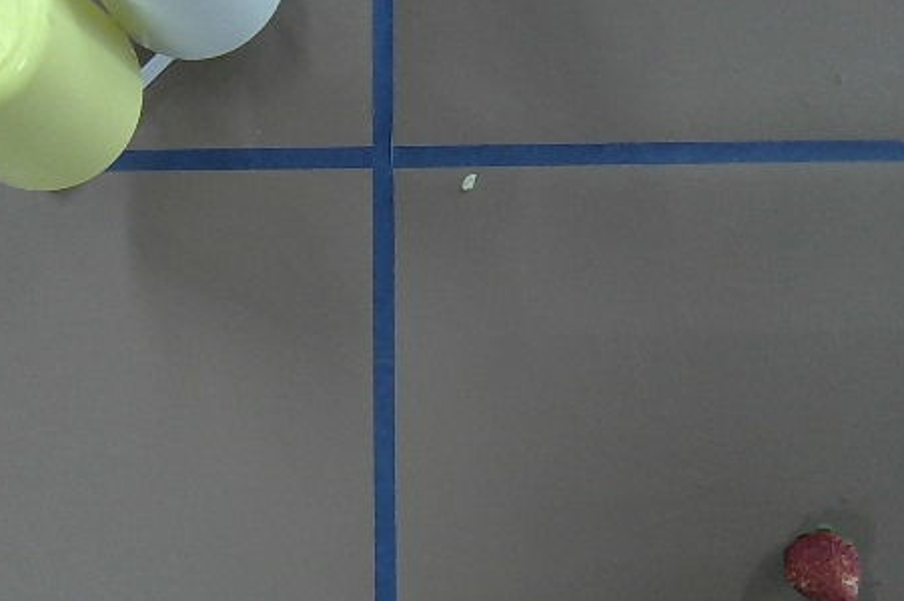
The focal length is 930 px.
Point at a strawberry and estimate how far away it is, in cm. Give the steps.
Position in the image: (822, 561)
Opposite edges: (808, 595), (844, 540)
Apparent size = √((844 − 808)² + (595 − 540)²) = 66 px
True size ≈ 2.9 cm
Distance from the camera = focal length × true size ÷ apparent size = 930 × 2.9 ÷ 66 = 40.9 cm
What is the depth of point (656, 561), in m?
0.42
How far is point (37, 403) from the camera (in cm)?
42.8
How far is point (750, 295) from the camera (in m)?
0.42
